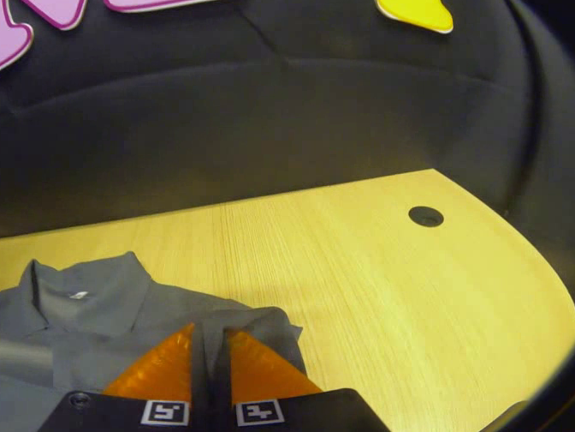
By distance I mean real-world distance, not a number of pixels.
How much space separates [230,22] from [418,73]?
11.82 inches

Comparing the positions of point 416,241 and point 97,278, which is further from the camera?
point 416,241

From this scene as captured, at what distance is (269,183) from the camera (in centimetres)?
42.4

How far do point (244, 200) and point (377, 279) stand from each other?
24.9cm

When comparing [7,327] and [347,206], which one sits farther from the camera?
[347,206]

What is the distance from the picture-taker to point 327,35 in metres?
0.278

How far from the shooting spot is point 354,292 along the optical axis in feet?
0.887

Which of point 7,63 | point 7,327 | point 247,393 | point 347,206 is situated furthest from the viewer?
point 347,206

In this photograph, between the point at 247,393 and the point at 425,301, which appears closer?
the point at 247,393

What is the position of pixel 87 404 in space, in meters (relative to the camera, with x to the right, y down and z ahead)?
(-0.055, 0.071, 0.050)

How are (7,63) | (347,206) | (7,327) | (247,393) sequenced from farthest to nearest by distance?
(347,206) > (7,327) > (7,63) > (247,393)

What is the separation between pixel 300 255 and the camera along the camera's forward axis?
0.324 m

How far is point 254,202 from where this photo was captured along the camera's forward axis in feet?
1.399

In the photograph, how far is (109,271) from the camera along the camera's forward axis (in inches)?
10.76

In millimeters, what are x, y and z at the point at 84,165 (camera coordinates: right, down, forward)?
(-277, -82, 299)

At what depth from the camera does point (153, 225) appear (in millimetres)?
378

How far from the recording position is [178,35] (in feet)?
0.741

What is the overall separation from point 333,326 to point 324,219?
18.5 centimetres

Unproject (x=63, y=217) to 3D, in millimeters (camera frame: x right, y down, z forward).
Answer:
(-362, 5, 342)

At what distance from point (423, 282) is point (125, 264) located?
34.9cm

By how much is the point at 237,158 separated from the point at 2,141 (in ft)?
1.128

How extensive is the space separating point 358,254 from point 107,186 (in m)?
0.363

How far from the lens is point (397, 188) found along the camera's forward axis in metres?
0.451
